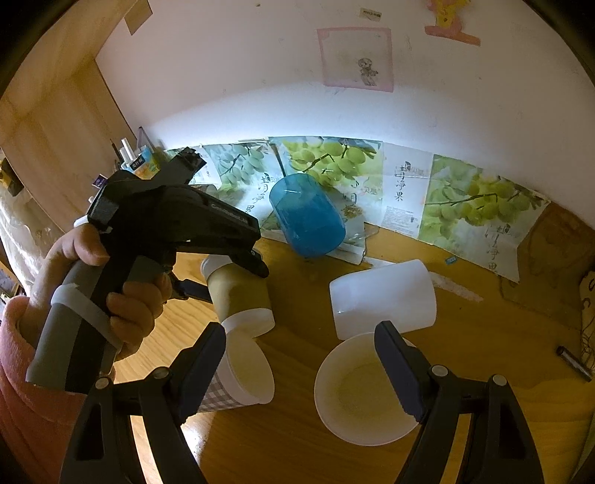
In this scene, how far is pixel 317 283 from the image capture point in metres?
0.263

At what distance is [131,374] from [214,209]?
0.287m

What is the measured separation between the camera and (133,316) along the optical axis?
10.6cm

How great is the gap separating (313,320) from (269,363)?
66 millimetres

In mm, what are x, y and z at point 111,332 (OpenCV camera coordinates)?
(-105, 38, 90)

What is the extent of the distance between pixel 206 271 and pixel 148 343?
0.159 m

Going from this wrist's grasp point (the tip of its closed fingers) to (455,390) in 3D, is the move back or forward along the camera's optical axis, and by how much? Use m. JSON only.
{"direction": "back", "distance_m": 0.071}

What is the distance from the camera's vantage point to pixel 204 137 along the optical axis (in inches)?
13.12

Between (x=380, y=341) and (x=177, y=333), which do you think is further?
(x=177, y=333)

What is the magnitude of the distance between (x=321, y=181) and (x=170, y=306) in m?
0.283

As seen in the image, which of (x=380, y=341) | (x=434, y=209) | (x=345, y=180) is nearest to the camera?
(x=380, y=341)

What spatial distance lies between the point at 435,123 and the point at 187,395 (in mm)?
276

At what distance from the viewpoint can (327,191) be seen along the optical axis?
12.79 inches

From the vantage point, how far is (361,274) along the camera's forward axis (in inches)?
7.98

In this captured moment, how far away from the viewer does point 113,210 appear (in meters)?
0.100

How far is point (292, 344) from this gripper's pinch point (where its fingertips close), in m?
0.111

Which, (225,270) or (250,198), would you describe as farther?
(250,198)

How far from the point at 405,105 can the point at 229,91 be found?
0.737 feet

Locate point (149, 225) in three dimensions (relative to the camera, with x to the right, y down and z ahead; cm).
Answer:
(-9.6, -2.4, 12.2)

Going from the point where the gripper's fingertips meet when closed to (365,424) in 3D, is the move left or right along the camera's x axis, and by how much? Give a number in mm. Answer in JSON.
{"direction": "right", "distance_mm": 38}

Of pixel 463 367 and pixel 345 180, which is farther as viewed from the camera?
pixel 345 180

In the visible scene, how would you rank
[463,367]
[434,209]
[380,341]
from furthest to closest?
[434,209] > [463,367] > [380,341]

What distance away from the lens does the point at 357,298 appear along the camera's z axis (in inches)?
7.35

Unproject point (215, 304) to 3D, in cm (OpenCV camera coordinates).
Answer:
(-8.7, 4.2, 22.1)

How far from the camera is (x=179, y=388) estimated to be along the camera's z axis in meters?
0.065

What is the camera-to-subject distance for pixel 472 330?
188mm

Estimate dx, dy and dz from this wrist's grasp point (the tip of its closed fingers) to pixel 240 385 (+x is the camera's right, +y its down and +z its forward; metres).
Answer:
(-0.048, 0.058, 0.026)
